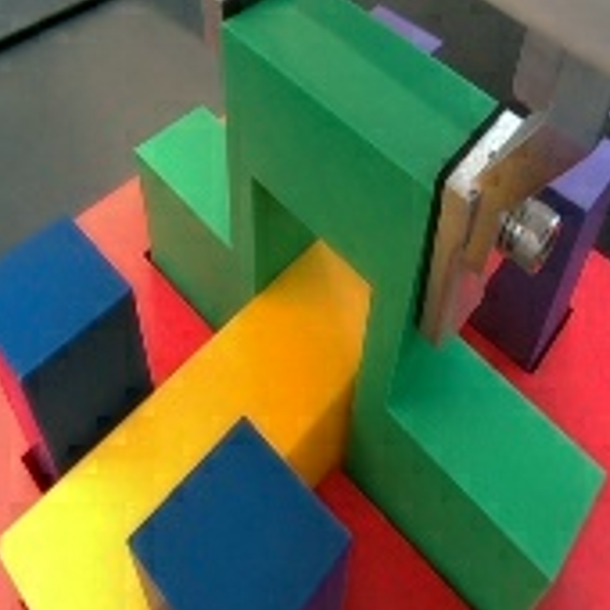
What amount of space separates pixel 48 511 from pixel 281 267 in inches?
3.18

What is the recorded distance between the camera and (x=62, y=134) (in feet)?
1.152

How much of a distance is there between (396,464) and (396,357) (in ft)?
0.101

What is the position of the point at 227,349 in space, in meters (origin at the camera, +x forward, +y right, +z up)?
(0.161, -0.022, -0.010)

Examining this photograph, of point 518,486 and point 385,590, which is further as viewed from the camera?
point 385,590

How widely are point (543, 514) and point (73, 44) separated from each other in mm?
395

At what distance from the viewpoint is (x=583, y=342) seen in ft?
0.671

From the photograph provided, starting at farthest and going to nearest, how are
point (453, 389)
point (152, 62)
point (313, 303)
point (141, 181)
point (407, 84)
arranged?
1. point (152, 62)
2. point (141, 181)
3. point (313, 303)
4. point (453, 389)
5. point (407, 84)

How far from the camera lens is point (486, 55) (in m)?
0.296

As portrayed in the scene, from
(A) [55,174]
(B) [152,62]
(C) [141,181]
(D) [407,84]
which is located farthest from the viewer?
(B) [152,62]

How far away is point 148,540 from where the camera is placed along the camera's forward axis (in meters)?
0.103

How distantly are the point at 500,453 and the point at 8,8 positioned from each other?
16.15 inches

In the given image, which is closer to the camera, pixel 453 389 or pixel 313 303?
pixel 453 389

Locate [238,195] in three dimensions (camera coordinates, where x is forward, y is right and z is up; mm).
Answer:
(152, -18, 22)

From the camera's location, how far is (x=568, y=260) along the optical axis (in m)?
0.169

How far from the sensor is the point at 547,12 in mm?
69

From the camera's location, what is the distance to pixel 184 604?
0.098 m

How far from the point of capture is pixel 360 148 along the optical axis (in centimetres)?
11.0

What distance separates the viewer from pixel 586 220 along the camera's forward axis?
0.538ft

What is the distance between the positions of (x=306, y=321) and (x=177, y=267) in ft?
0.195

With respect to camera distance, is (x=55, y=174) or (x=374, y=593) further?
(x=55, y=174)

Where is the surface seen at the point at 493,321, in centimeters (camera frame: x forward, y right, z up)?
(19.7, 6.7, -0.4)
